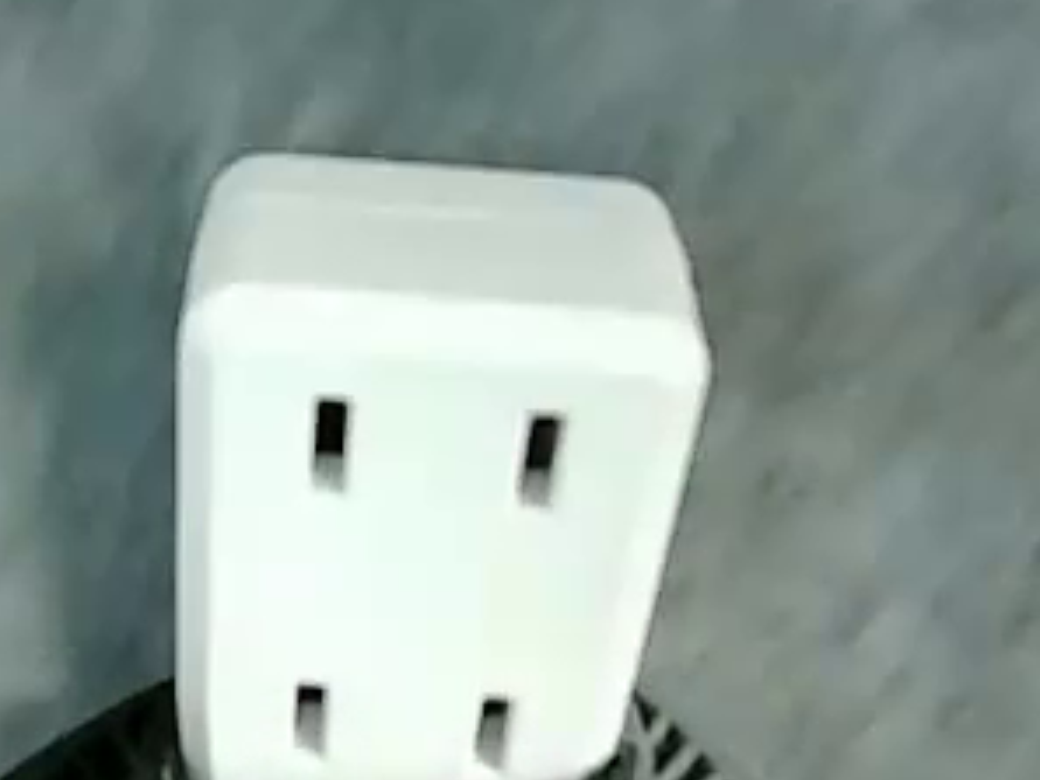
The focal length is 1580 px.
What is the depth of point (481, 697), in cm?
10.9
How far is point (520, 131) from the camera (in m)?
0.100
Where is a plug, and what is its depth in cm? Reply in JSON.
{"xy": [442, 369], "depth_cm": 9.1}
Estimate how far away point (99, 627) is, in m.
0.116
